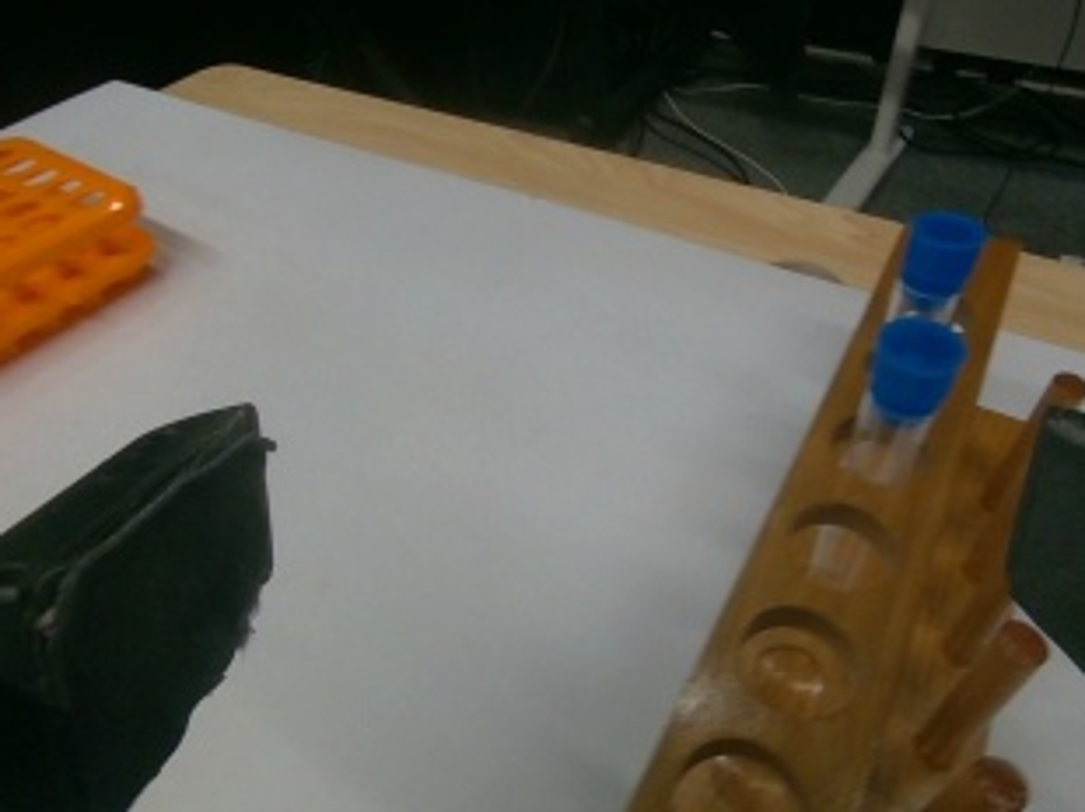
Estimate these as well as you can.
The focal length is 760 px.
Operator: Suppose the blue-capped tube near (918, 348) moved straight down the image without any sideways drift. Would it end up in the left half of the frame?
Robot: no
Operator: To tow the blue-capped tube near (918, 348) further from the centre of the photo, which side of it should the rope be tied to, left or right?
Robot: right
